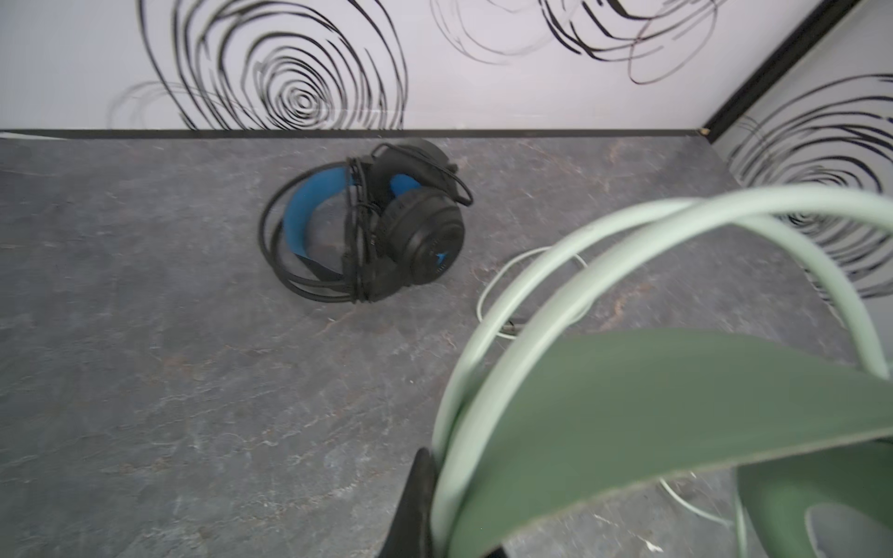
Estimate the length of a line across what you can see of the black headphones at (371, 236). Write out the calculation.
Real size ~ 16.3 cm
Edge pixels: (344, 162), (392, 293)
Apparent size = sqrt((392 - 344)**2 + (293 - 162)**2) = 140 px
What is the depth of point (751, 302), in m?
0.44
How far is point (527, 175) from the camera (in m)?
0.48
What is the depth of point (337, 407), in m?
0.30
